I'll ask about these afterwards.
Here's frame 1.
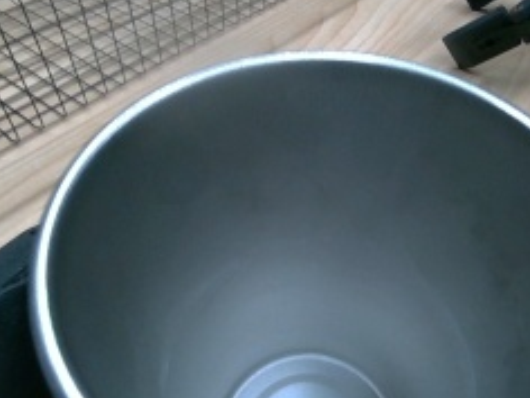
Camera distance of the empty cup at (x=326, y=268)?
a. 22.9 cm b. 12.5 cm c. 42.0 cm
b
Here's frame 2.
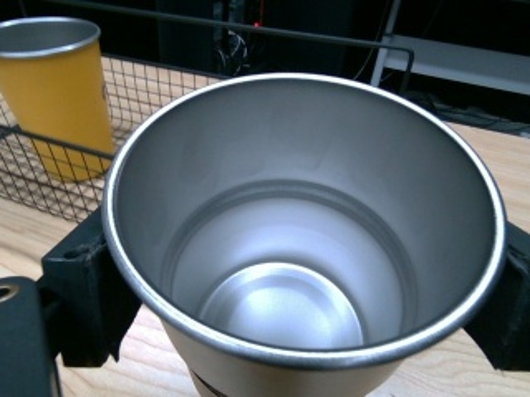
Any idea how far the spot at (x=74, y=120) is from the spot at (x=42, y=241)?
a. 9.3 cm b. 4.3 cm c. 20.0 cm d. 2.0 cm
a
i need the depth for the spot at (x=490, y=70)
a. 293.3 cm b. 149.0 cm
b
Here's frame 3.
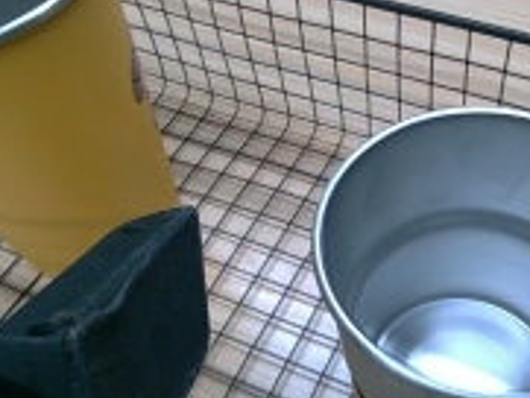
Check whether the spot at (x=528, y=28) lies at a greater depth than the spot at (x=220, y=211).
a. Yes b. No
a
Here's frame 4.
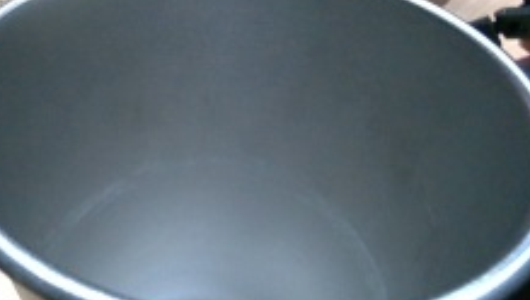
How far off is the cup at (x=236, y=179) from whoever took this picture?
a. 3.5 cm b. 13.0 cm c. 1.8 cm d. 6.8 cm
b
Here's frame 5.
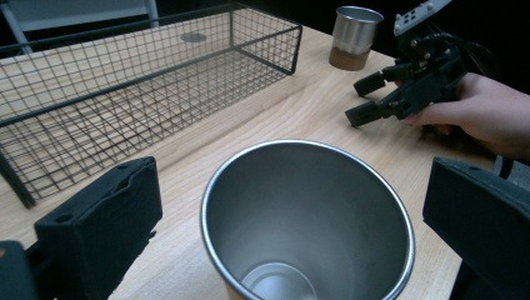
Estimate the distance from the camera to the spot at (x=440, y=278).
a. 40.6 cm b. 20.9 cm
b
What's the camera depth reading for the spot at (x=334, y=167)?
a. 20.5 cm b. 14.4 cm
b
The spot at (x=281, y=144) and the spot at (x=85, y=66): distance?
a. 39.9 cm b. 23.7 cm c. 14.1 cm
a
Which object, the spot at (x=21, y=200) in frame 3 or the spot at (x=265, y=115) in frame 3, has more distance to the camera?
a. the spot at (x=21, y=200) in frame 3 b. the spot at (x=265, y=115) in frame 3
b
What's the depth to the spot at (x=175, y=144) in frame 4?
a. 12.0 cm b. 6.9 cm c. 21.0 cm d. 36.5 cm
a
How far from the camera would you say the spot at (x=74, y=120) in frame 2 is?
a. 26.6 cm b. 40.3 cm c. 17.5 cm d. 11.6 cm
a
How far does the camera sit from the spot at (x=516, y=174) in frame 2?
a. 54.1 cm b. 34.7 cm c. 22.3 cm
b
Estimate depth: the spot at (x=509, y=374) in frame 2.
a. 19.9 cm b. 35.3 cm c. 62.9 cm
a
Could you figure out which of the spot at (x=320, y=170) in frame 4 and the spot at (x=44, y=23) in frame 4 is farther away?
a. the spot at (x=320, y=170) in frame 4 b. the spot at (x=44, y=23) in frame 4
a
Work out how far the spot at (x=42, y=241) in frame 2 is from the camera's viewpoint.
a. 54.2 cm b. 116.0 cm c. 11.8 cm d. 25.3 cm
d
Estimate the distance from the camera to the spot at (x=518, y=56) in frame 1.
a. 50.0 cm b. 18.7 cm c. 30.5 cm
c
